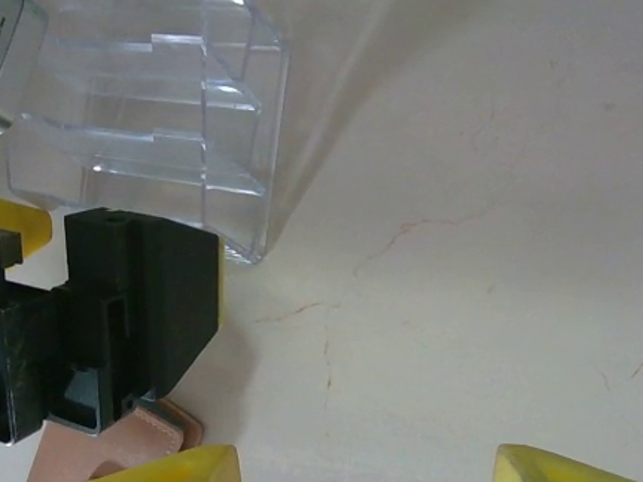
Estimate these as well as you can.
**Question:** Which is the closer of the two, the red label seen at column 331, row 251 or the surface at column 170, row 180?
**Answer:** Red label not found

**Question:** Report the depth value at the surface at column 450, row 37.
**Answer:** 22.9 cm

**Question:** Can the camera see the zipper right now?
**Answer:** No

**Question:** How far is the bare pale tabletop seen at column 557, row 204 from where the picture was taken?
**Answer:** 21.5 cm

